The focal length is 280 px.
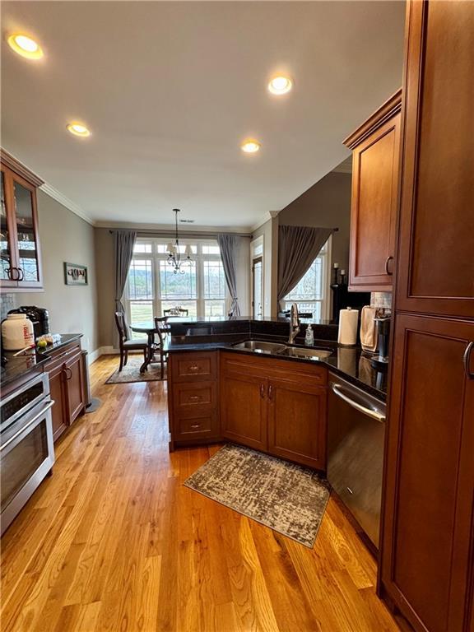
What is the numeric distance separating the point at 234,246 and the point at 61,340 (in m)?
4.34

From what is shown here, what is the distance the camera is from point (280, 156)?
9.46ft

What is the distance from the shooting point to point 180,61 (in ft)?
5.40

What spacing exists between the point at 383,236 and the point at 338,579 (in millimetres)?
1877

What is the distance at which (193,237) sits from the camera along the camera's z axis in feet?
20.5

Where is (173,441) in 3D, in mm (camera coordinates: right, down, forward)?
(-563, 1108, 2441)

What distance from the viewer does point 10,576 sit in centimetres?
138

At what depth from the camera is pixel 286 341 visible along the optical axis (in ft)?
8.84

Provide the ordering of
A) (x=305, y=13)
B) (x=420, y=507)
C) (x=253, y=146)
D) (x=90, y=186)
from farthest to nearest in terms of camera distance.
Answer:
(x=90, y=186)
(x=253, y=146)
(x=305, y=13)
(x=420, y=507)

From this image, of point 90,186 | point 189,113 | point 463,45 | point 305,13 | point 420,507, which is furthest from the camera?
point 90,186

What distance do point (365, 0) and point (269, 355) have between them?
2.03 m

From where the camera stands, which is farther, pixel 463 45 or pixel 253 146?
pixel 253 146

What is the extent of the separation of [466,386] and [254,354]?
4.92 ft

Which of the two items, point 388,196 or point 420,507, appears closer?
point 420,507

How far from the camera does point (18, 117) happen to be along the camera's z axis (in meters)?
2.16

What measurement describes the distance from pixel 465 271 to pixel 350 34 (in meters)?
1.53

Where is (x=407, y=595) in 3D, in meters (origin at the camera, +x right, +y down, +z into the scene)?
(0.69, 1.12, 1.11)

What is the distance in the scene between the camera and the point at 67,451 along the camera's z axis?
2.47m

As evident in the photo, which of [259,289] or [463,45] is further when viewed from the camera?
[259,289]

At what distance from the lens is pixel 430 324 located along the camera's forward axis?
96cm

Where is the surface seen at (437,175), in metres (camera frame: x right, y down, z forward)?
(0.67, -0.47, 0.93)

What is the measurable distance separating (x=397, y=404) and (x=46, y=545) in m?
2.00

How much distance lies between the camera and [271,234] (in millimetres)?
5078
